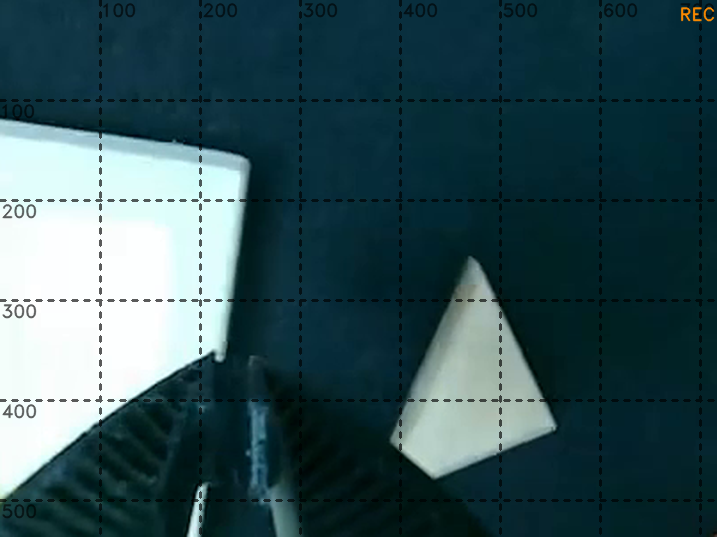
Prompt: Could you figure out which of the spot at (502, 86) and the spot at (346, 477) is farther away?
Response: spot at (502, 86)

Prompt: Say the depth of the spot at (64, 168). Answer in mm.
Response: 134

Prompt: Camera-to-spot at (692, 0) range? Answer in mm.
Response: 130

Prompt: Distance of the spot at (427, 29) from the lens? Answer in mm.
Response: 129

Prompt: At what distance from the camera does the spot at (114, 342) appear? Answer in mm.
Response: 147

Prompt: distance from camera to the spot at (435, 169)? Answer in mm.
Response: 138

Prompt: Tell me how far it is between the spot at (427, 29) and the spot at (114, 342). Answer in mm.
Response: 78

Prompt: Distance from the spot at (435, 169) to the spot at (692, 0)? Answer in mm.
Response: 46

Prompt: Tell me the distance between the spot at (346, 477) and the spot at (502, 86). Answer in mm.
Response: 69

